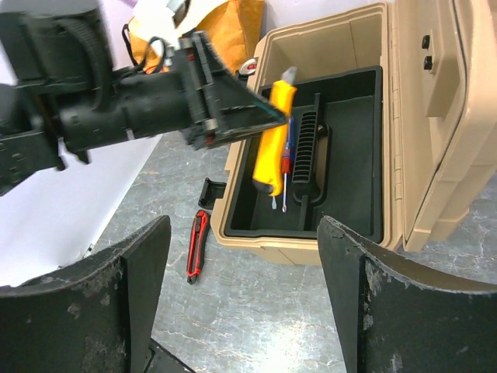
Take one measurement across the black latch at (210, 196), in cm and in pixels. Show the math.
Real size ≈ 5.0 cm
Opposite edges: (207, 209), (215, 181)
Apparent size = √((215 - 207)² + (209 - 181)²) = 29 px
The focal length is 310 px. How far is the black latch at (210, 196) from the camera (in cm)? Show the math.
Depth = focal length × real size / apparent size = 310 × 5.0 / 29 = 53.4 cm
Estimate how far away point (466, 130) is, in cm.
14.0
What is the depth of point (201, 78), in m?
0.283
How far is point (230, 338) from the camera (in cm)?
52.6
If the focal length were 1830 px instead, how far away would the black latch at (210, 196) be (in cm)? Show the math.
Depth = focal length × real size / apparent size = 1830 × 5.0 / 29 = 315.5 cm
